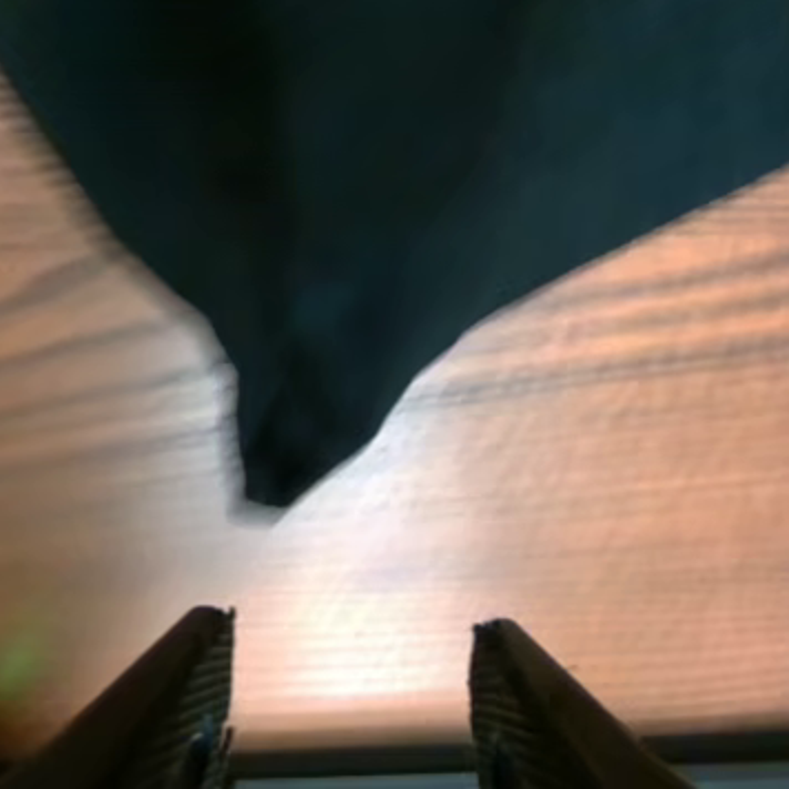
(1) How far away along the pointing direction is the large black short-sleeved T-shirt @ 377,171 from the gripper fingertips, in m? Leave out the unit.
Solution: 0.094
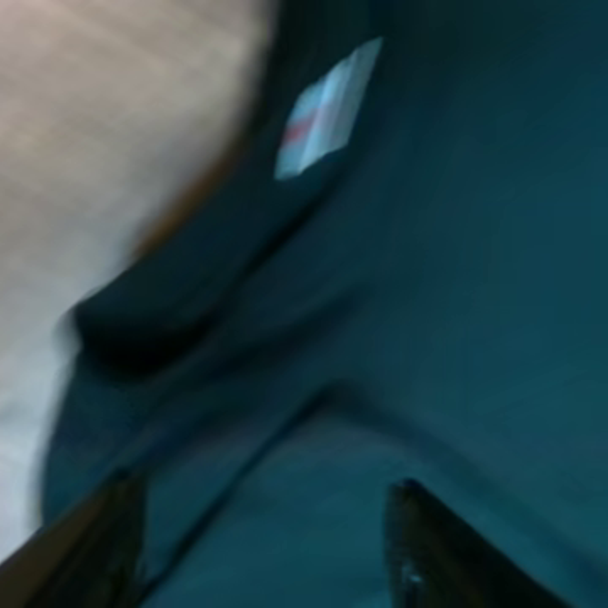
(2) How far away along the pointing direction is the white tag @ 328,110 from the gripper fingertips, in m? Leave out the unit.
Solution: 0.102
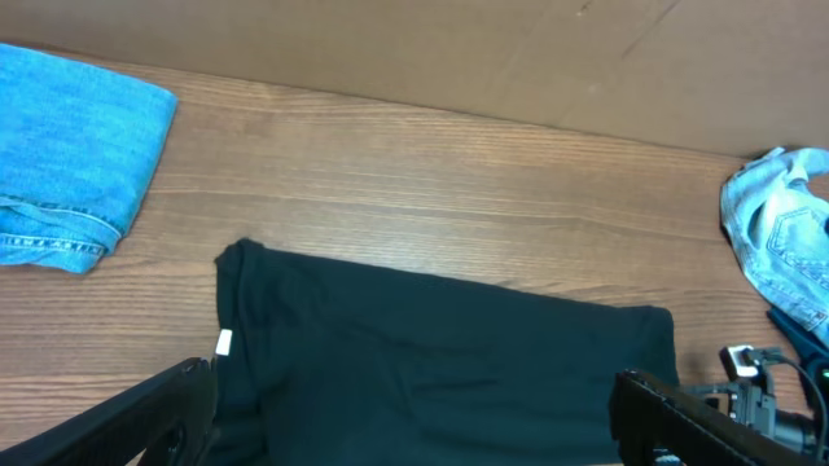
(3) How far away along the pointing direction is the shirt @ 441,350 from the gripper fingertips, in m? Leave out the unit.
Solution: 0.333
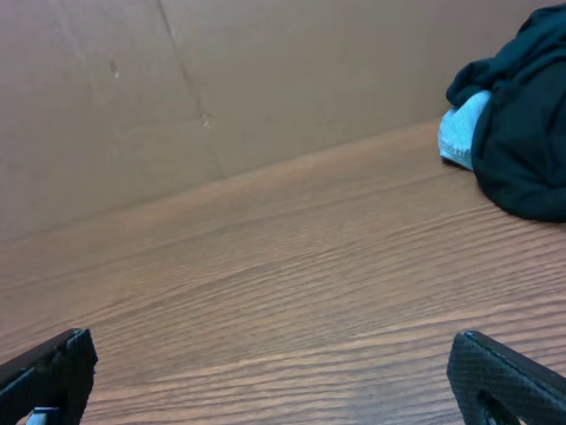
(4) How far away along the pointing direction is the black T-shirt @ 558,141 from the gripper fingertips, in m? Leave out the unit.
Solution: 0.260
